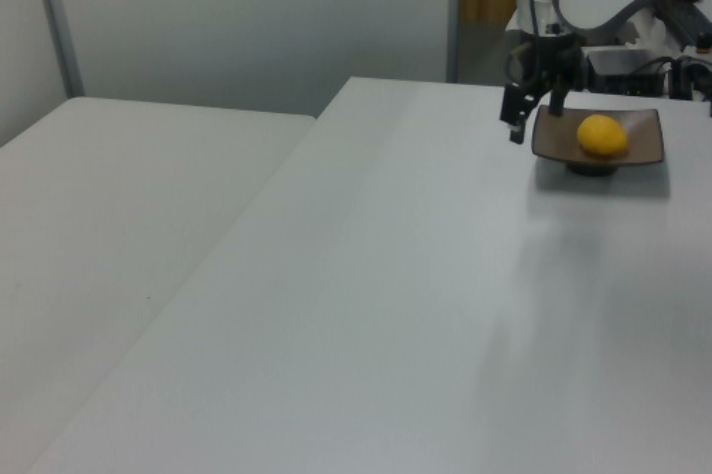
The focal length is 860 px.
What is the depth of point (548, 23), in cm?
113.7
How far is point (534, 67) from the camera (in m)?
1.196
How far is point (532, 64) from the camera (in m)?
1.194
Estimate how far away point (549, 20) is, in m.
1.133
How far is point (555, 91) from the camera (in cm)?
129.6
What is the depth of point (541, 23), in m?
1.140
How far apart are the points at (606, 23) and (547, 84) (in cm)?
21.7
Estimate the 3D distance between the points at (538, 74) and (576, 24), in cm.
19.1
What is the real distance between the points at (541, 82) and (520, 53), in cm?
5.3
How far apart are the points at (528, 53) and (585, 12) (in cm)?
19.0
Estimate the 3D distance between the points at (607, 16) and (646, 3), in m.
0.042
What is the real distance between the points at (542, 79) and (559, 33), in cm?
8.7
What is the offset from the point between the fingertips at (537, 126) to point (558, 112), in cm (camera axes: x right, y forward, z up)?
3.5, 1.1, 2.4
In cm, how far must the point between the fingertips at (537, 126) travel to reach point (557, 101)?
4.9
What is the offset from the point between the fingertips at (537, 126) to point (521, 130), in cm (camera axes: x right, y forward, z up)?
-3.4, -4.1, -1.5
